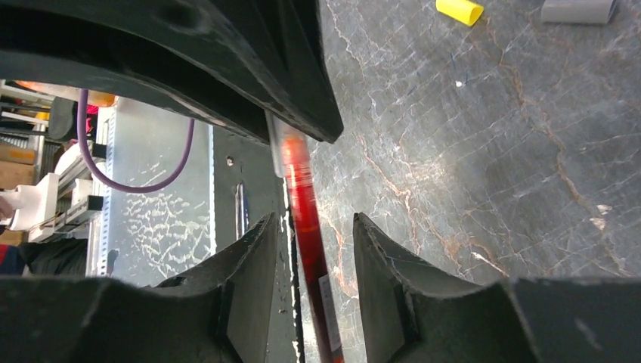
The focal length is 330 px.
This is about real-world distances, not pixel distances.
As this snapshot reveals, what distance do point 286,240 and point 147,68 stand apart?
0.23m

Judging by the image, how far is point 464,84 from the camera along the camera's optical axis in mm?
212

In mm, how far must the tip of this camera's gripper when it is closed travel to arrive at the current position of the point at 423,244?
100

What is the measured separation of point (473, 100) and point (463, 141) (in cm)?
2.6

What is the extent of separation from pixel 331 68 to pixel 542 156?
0.595 ft

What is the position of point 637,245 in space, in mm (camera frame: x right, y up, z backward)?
(148, -29, -151)

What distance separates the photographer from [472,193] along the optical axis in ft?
0.66

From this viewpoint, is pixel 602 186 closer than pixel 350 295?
Yes

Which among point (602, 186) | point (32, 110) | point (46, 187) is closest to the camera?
point (602, 186)

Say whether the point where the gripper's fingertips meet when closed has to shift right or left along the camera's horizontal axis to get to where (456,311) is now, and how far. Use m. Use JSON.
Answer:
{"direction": "right", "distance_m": 0.020}

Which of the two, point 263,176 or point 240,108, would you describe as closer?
point 240,108

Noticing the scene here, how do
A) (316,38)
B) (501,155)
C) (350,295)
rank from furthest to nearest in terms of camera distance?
(350,295) → (501,155) → (316,38)

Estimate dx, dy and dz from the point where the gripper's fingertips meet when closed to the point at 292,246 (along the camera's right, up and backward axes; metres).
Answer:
(-0.022, -0.041, -0.144)

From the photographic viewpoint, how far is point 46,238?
0.79 m

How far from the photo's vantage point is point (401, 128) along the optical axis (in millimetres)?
238

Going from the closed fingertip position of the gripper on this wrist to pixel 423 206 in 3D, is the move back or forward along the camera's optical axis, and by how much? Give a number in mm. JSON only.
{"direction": "forward", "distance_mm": 70}

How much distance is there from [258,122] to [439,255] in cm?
14.8

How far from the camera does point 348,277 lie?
0.823 ft

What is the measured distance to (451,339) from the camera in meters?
0.05

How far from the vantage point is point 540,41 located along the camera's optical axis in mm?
187

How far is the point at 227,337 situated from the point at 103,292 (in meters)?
0.04

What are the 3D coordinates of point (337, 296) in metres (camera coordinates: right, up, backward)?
(0.015, -0.089, -0.255)

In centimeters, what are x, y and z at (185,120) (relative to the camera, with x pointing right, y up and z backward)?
(-18.5, 8.6, -45.2)

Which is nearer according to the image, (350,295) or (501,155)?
(501,155)

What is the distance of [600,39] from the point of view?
0.555ft

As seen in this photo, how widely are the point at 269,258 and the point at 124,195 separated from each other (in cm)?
55.4

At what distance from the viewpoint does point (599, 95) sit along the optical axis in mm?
166
